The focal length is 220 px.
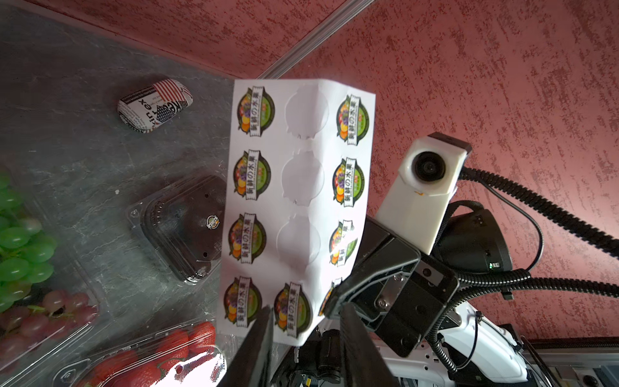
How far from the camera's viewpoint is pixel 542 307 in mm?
572

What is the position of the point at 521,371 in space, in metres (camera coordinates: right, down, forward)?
(0.308, 0.240, 0.311)

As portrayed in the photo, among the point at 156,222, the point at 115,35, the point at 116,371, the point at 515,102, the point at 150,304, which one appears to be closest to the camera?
the point at 116,371

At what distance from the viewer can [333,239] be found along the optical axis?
0.330ft

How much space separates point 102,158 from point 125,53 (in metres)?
0.225

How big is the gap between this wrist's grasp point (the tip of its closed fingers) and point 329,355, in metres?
0.465

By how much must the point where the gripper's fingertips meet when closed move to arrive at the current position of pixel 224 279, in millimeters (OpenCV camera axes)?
(-40, -11, 10)

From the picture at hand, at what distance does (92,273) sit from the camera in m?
0.297

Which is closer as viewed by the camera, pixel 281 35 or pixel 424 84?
pixel 424 84

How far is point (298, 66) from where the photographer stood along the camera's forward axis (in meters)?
0.754

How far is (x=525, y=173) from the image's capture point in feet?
1.770

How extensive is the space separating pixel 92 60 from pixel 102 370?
446mm

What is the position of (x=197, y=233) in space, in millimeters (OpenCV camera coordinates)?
(-179, 64, 354)

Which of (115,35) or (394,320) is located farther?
(115,35)

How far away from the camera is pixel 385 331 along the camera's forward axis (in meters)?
0.162

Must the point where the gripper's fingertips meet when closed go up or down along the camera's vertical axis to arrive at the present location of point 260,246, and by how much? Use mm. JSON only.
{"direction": "up", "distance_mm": 27}

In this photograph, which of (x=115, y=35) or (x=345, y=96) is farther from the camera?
(x=115, y=35)

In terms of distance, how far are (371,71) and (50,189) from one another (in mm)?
730

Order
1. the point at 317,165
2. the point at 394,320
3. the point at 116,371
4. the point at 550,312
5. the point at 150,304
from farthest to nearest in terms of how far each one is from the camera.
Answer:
1. the point at 550,312
2. the point at 150,304
3. the point at 116,371
4. the point at 394,320
5. the point at 317,165

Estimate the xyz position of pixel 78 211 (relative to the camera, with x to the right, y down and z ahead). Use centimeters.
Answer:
(-32.1, 2.5, 30.4)

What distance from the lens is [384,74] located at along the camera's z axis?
64.1 centimetres

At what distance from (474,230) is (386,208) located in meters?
0.109

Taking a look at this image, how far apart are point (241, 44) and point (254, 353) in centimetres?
71.3

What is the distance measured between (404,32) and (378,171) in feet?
1.200

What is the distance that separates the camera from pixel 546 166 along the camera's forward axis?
20.50 inches

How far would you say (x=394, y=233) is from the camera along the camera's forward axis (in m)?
0.174

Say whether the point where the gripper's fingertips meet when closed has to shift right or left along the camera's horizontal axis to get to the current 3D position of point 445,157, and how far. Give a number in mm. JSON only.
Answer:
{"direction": "right", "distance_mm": 90}
